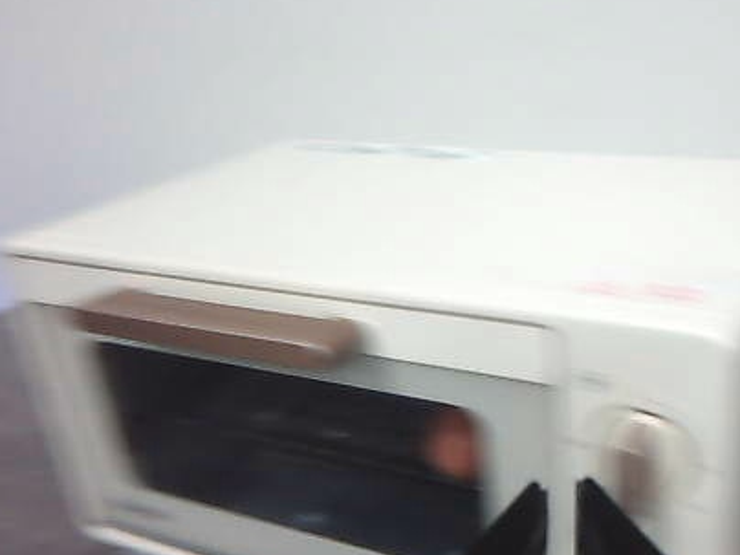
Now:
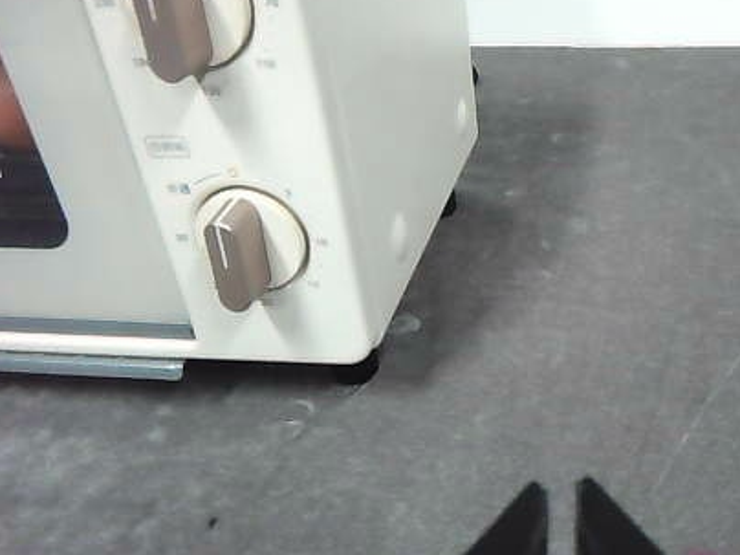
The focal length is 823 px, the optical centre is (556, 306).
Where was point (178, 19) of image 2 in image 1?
[642, 486]
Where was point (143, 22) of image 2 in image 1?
[621, 485]
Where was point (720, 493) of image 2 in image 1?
out of view
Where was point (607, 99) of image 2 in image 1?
out of view
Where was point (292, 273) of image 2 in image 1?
out of view
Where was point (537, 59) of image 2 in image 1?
out of view
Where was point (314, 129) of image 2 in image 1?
out of view
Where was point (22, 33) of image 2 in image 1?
[508, 445]
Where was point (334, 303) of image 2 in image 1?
out of view
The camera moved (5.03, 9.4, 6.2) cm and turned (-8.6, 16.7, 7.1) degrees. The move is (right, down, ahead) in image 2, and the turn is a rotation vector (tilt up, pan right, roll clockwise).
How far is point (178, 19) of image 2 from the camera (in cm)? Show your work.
In image 1: (642, 486)
Lens distortion: small
With the camera's turn undone = (642, 486) rotated by (8.6, -16.7, -7.1) degrees = (415, 363)
Shift in y = 363 - 19 = 344 px
Pixels from centre = 363 - 306 = 57 px
Depth = (focal length · move down - pixels from centre · move ahead) / shift = (823 · 9.4 - 57 · 6.2) / 344 = (7736.2 - 353.4) / 344 = 7382.8 / 344 = 21.5 cm
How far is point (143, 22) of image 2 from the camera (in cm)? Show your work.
In image 1: (621, 485)
Lens distortion: small
With the camera's turn undone = (621, 485) rotated by (8.6, -16.7, -7.1) degrees = (394, 366)
Shift in y = 366 - 22 = 344 px
Pixels from centre = 366 - 306 = 60 px
Depth = (focal length · move down - pixels from centre · move ahead) / shift = (823 · 9.4 - 60 · 6.2) / 344 = (7736.2 - 372) / 344 = 7364.2 / 344 = 21.4 cm
